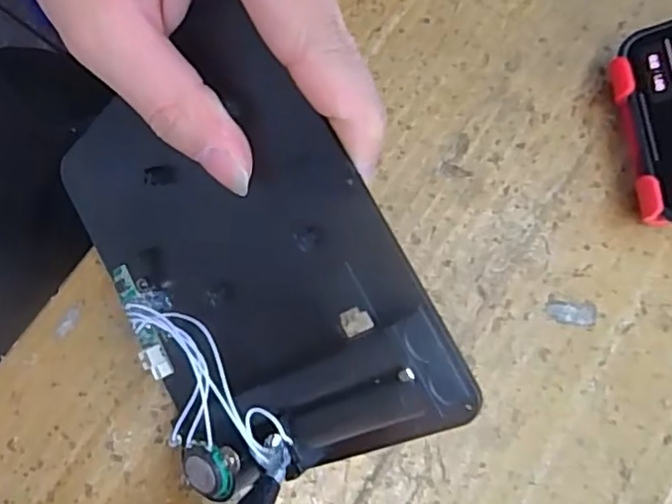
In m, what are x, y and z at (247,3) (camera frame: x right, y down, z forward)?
(-0.022, -0.060, 0.153)

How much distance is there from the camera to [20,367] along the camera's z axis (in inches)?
8.83

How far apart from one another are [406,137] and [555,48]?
0.253 feet

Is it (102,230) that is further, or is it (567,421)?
(567,421)

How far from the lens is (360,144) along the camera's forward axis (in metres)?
0.162

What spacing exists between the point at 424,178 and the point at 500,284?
5.1cm

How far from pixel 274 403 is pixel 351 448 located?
2.6cm

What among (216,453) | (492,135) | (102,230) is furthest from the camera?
(492,135)

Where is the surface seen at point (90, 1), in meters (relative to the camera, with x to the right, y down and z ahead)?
(-0.063, -0.065, 0.158)

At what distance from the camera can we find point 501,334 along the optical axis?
257 millimetres

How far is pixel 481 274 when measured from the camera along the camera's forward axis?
260 millimetres

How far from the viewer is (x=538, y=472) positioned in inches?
9.73

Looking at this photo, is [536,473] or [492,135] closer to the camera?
[536,473]

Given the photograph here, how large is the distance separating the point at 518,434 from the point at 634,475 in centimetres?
4.4

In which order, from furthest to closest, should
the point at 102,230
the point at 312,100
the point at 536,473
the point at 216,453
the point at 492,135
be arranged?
the point at 492,135 → the point at 536,473 → the point at 102,230 → the point at 216,453 → the point at 312,100

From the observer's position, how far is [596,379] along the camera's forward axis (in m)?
0.259

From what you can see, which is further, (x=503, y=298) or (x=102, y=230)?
(x=503, y=298)

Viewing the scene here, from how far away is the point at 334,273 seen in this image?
0.179 meters

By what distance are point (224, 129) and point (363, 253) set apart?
0.162ft

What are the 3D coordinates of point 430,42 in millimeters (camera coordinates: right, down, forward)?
(38, -89, 279)

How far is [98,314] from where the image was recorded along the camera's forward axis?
23.3cm

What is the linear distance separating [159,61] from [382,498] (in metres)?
0.167

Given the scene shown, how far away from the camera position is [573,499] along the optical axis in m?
0.247
